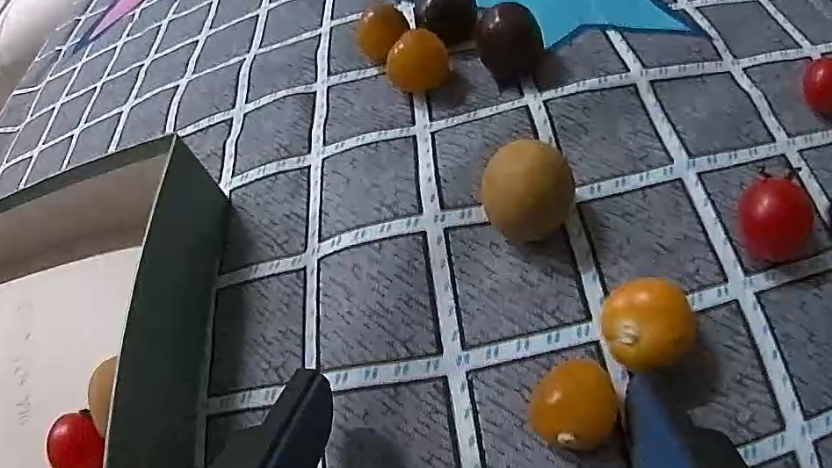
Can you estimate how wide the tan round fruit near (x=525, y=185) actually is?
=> 25 mm
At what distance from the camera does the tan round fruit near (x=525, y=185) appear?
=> 138 mm
